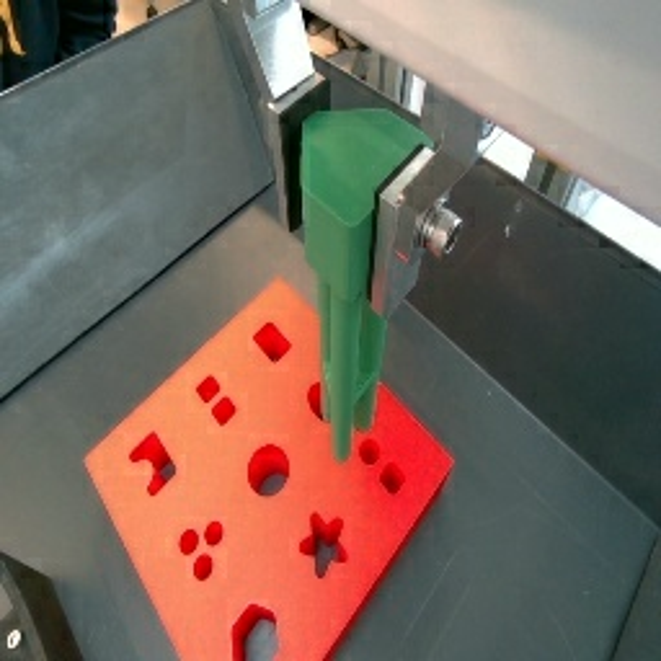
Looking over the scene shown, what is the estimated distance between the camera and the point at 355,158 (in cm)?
12.8

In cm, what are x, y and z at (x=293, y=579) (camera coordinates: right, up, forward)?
(-2.3, -14.2, 30.4)

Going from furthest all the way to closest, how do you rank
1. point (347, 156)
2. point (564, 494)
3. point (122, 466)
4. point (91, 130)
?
point (91, 130), point (564, 494), point (122, 466), point (347, 156)

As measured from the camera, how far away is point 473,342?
0.437 meters

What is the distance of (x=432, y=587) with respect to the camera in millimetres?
344

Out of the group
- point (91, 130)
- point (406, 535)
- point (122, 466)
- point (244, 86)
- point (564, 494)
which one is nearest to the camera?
point (406, 535)

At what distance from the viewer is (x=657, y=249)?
1.579ft

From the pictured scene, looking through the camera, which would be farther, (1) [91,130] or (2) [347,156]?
(1) [91,130]

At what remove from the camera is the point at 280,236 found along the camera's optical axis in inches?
21.48

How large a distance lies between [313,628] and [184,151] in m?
0.449

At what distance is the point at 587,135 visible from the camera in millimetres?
61

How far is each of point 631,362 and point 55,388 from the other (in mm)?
561

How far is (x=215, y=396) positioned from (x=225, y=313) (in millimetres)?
124

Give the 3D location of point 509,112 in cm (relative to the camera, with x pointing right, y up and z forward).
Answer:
(3.2, 2.8, 6.8)

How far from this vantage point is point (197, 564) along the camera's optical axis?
31.4 cm

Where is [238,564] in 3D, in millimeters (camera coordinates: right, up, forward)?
(-65, -136, 310)

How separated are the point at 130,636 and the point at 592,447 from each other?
0.433m

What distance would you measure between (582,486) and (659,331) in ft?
0.452

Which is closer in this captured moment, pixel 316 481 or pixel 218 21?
pixel 316 481

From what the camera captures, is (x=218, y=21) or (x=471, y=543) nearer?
(x=471, y=543)

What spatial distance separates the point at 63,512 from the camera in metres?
0.381

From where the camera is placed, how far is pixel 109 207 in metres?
0.487

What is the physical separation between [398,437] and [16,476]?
0.377 m
